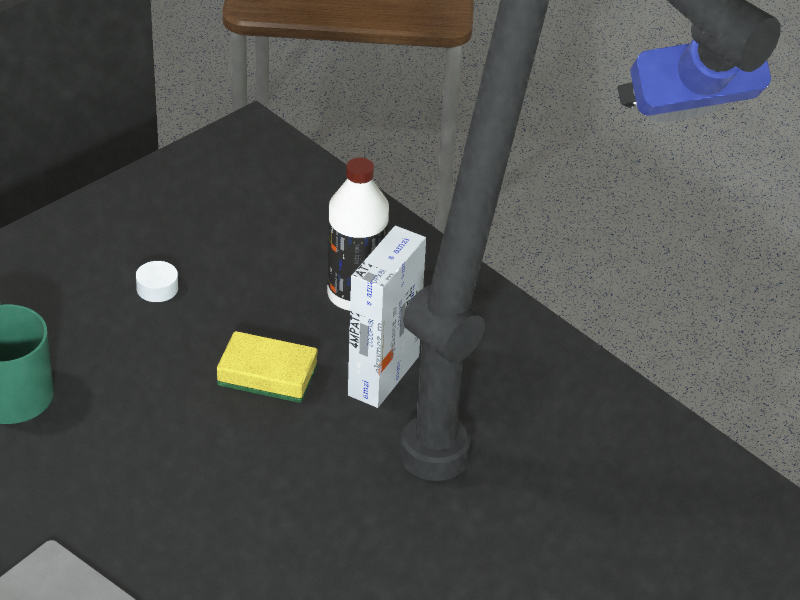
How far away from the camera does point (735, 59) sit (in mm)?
1857

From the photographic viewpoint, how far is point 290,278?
2364 millimetres

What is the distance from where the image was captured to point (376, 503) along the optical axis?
2.11 m

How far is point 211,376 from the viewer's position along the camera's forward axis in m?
2.24

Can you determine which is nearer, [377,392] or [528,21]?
[528,21]

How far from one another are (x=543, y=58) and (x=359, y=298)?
88.19 inches

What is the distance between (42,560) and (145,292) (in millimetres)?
407

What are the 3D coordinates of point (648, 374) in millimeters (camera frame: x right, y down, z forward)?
(438, 131, 3576)

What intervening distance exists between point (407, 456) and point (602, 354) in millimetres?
292

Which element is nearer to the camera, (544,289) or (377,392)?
(377,392)

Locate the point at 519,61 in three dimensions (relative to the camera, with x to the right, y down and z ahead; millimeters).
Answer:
(108, -216, 1842)

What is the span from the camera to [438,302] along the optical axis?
1.99m

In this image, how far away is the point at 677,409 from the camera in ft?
7.31

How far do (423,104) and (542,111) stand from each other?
24.3 centimetres

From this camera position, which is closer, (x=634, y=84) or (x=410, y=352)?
(x=634, y=84)

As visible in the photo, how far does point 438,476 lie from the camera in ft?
6.97

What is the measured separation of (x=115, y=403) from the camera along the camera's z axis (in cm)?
220.2
